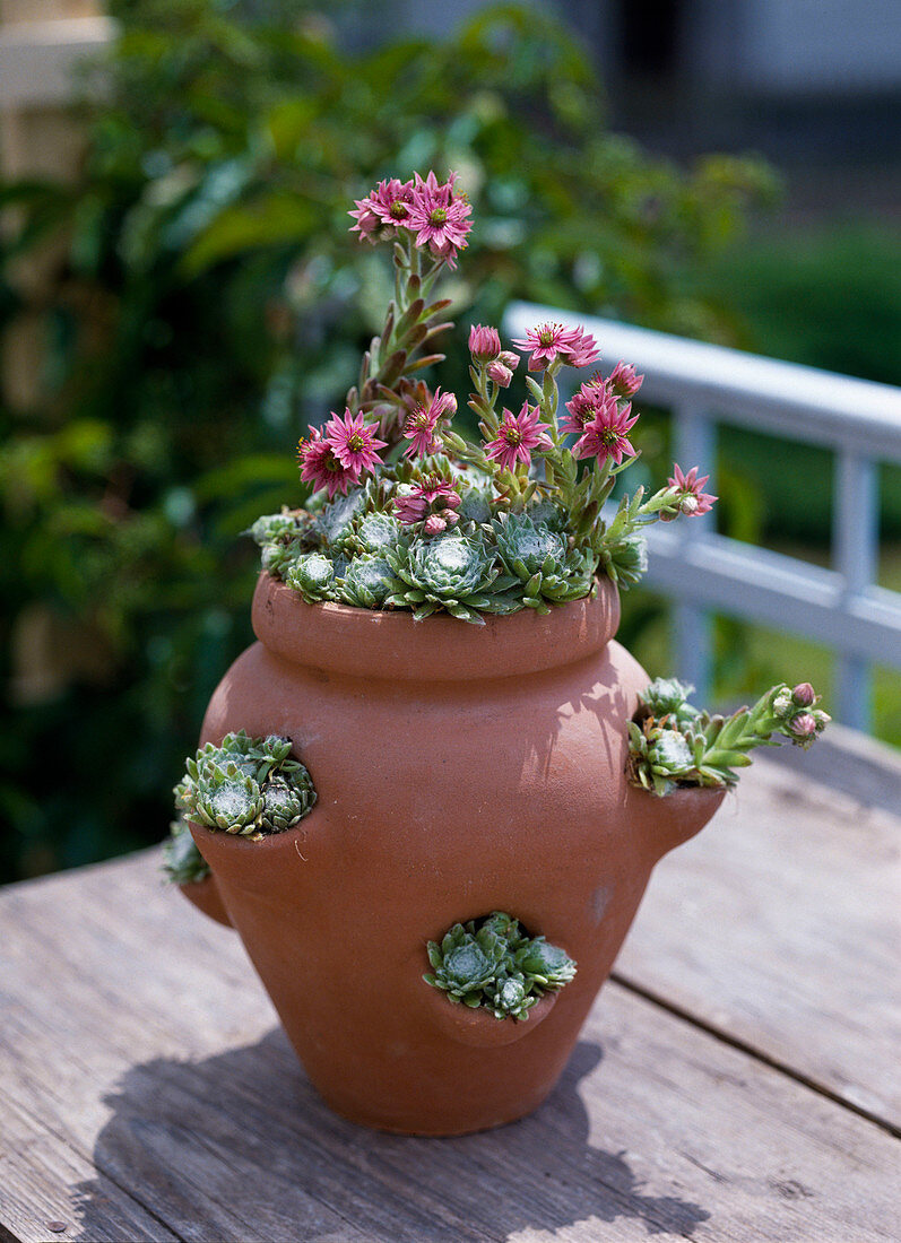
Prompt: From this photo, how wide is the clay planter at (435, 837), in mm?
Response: 251 mm.

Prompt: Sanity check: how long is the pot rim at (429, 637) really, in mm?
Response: 173 mm.

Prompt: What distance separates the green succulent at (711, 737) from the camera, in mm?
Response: 1144 mm.

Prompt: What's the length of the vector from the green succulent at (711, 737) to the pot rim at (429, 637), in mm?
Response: 161 mm.

